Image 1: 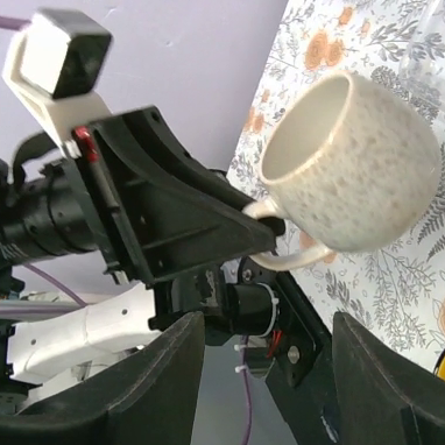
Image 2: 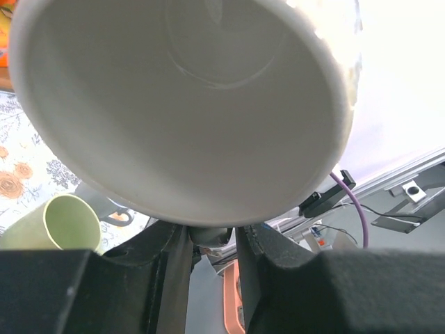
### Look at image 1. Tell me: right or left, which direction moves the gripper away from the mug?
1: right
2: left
2: left

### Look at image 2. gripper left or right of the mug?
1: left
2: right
2: right

